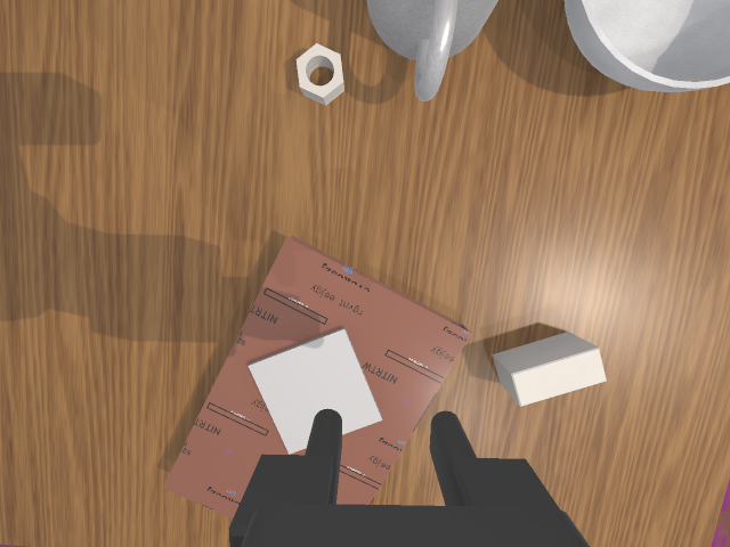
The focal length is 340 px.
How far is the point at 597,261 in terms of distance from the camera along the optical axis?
22.7 cm

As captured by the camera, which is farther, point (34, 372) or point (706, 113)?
point (34, 372)

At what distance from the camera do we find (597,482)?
0.818 ft

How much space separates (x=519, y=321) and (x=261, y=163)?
20.0cm

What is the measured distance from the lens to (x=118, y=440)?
0.243 metres

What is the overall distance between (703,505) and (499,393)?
0.587 ft

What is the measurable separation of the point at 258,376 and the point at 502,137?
0.216 m

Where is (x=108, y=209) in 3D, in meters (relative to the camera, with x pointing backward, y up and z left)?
(-0.221, 0.042, 0.166)

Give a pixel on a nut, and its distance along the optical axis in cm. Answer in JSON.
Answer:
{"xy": [315, 62], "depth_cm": 20.3}

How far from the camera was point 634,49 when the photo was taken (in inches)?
8.08

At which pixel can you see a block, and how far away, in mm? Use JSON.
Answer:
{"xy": [549, 368], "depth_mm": 204}

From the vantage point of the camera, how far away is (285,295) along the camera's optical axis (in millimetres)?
212

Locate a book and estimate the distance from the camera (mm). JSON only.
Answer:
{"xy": [292, 317], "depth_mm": 214}

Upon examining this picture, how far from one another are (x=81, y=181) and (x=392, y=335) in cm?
22.2

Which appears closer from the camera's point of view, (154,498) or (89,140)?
(89,140)

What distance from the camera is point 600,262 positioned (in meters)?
0.227

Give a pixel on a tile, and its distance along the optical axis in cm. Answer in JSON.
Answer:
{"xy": [315, 388], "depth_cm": 21.6}

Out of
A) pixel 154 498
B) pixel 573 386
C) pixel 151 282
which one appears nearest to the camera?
pixel 573 386

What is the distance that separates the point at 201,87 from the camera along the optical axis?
21.1cm

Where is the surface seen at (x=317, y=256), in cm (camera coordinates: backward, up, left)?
(-20.9, 1.0, 2.9)

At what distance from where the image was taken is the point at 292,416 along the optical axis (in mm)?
219
